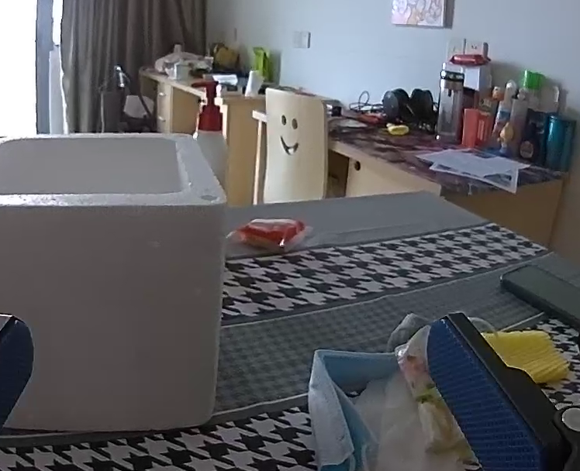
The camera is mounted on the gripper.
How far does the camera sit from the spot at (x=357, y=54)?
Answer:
2025 mm
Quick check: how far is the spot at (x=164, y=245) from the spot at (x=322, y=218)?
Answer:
474 mm
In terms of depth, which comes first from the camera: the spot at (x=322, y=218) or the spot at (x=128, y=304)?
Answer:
the spot at (x=128, y=304)
